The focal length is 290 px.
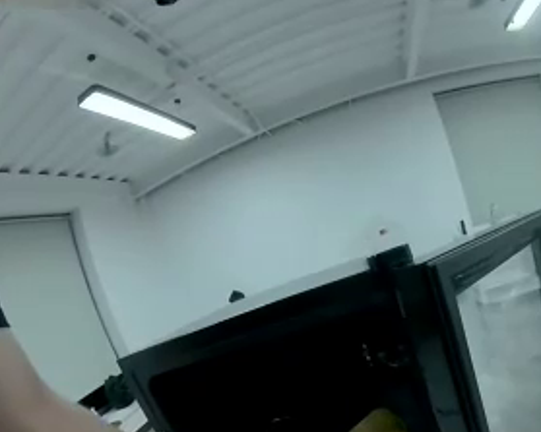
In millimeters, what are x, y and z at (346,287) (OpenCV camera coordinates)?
(66, 64, 259)

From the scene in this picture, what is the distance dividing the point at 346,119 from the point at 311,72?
712 mm

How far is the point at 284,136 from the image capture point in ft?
12.75

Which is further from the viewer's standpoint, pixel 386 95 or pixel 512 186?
pixel 386 95

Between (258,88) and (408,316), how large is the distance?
345.5 cm

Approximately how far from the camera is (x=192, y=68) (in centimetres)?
275.2

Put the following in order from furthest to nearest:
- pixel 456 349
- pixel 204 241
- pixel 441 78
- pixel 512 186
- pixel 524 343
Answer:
pixel 204 241, pixel 441 78, pixel 512 186, pixel 524 343, pixel 456 349

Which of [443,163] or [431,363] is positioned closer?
[431,363]

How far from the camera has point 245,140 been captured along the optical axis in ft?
13.16

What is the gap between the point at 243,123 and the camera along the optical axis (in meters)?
3.63

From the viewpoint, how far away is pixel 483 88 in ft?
10.13

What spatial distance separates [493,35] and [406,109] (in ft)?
4.50

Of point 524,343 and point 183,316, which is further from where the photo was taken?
point 183,316

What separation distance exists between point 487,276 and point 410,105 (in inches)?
146.06

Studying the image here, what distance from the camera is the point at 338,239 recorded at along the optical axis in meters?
3.48

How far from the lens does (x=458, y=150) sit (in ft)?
10.18

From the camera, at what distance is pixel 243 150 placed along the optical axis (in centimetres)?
407.4

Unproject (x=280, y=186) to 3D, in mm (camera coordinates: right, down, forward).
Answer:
(113, -354, 3829)

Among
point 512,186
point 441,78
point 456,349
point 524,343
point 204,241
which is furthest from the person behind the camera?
point 204,241

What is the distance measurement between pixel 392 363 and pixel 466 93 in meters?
4.04

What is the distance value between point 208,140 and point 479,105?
3.44 meters

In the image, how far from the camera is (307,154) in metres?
3.75

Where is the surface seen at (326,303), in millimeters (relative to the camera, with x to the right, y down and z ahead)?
(49, 80, 267)
